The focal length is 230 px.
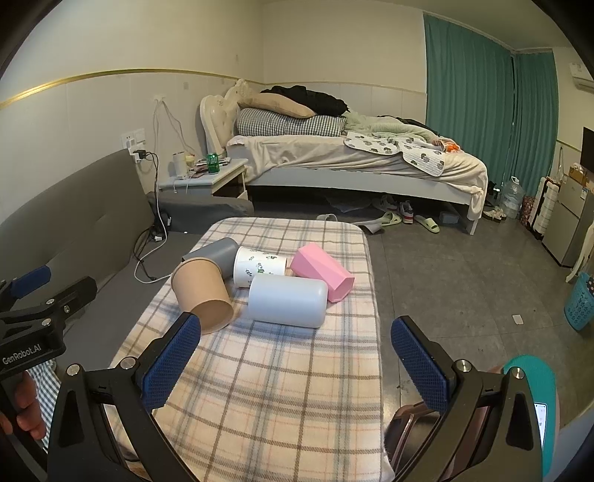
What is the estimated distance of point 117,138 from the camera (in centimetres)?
74.8

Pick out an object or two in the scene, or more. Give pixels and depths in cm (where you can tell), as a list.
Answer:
- brown paper cup (202,293): 28.4 cm
- white leaf-print cup (260,267): 35.9 cm
- grey cup (215,254): 37.9 cm
- pink faceted cup (321,273): 34.6 cm
- blue basket (579,300)
- plain white cup (288,302): 29.0 cm

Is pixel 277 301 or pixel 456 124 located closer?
pixel 277 301

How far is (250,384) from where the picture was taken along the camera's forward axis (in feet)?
0.808

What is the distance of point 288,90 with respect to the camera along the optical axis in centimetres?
152.1

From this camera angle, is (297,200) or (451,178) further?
(297,200)

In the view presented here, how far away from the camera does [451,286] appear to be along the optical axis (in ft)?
3.399

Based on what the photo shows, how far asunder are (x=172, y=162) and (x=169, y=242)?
630 millimetres

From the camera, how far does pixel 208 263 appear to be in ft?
1.101

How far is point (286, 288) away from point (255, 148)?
1421 millimetres

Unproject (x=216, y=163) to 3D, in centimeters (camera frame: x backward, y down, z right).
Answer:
(-112.3, -46.4, -43.1)

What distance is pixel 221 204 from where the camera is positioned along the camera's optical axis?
88.1cm

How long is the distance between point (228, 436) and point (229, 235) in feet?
1.455

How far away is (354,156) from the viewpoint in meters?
1.372

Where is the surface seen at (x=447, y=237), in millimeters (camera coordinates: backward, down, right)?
(-1432, -84, 1112)

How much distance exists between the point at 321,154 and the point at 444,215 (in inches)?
43.55

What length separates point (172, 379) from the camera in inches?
2.85

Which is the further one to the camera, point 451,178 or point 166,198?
point 451,178
